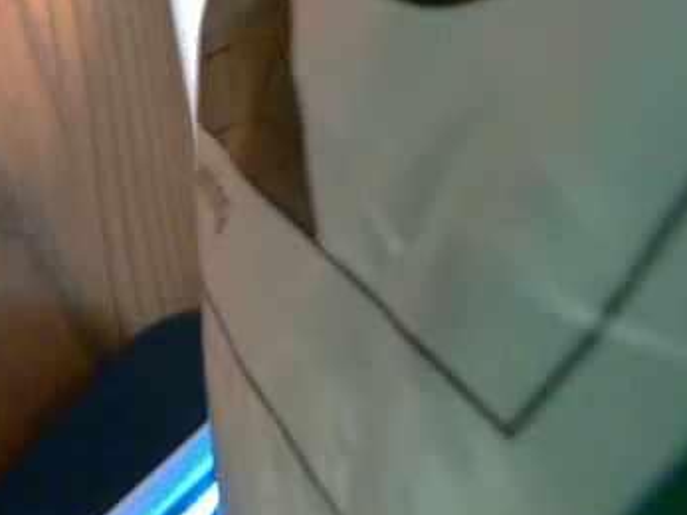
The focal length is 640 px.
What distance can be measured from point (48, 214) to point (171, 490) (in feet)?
0.34

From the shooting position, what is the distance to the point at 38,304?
0.647ft

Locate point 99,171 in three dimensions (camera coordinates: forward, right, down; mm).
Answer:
(220, -86, -30)

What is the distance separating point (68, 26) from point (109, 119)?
0.03m

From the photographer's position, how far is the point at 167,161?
0.25 meters

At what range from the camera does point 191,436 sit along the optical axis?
6.02 inches

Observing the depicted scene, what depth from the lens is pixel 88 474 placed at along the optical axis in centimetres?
15.7

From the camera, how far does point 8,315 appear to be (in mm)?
188

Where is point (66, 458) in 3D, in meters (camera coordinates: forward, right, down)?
(0.168, -0.075, 0.054)

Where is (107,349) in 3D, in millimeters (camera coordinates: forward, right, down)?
(224, -84, 33)

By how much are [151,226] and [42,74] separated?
6.9 cm

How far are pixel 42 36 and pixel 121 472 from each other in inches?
5.45

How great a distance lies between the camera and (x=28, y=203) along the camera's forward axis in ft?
0.64

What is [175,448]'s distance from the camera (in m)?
0.15

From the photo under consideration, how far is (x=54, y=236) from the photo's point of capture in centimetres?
20.3

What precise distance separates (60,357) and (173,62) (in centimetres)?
12.4

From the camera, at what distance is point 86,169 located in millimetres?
214

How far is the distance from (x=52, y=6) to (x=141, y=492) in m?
0.15
